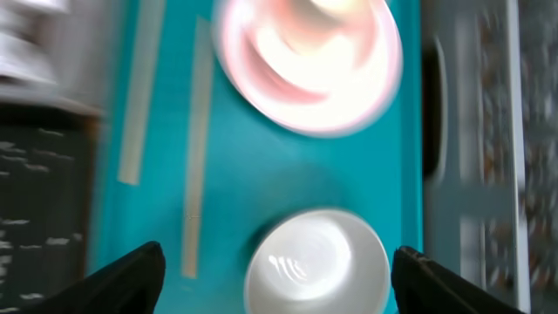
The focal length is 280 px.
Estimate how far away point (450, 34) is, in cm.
30.1
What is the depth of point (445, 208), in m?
0.284
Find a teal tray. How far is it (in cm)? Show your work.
Location: (280, 173)
Opposite edges: (100, 157), (420, 157)
Size in the image = 420 - 100 = 320 px
Real size ≈ 32.0 cm
Distance from the camera = focal length · real size / size in the image = 280 · 32.0 / 320 = 28.0 cm
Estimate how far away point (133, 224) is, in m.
0.252
